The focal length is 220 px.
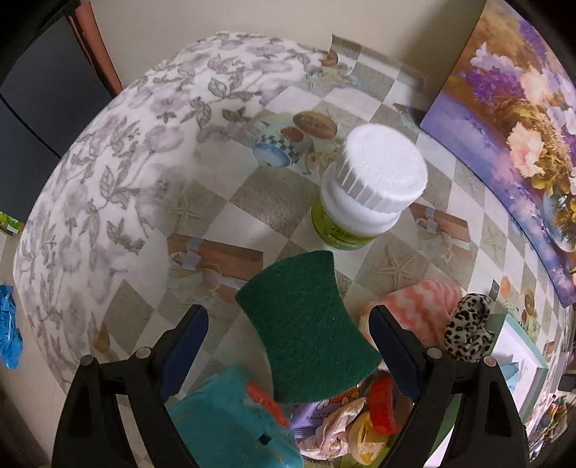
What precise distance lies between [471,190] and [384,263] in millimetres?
187

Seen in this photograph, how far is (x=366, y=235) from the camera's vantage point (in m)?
0.14

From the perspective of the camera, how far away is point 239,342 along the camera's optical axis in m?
0.17

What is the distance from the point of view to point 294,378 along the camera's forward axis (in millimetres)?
122

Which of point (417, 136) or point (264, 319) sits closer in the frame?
point (264, 319)

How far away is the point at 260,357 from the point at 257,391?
3.9 centimetres

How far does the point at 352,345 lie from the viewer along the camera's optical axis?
0.12 metres

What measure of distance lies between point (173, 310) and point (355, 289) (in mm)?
161

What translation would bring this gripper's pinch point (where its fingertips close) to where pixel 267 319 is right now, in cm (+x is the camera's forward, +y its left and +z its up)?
(0.9, 1.3, -1.3)

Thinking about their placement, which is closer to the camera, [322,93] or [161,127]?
[161,127]

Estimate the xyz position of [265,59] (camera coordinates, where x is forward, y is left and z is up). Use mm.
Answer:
(262, 35, 307)

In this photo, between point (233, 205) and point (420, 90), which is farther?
point (420, 90)

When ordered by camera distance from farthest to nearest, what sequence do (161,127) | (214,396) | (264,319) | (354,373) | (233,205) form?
(161,127) > (233,205) > (264,319) > (354,373) > (214,396)

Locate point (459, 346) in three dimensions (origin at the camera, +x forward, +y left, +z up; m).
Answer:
(0.106, -0.119, -0.069)

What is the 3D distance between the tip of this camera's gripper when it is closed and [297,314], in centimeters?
1.2

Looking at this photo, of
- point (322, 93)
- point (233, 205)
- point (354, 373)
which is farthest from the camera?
point (322, 93)

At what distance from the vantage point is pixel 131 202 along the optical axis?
0.19 meters

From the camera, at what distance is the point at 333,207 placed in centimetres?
12.9

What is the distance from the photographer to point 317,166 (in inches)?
8.26

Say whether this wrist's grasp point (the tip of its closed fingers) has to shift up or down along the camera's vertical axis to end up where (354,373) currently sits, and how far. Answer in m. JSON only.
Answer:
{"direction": "down", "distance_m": 0.043}

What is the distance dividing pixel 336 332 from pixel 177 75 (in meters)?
0.42

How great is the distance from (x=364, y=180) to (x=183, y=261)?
0.16m

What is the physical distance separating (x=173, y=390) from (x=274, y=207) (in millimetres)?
165

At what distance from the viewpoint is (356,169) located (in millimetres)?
95

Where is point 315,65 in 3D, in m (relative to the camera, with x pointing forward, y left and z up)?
(0.260, -0.045, 0.288)

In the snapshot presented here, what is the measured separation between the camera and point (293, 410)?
0.15 m

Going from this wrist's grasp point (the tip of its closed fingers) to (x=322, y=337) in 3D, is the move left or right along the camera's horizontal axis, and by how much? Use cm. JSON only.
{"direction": "right", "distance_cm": 2.2}
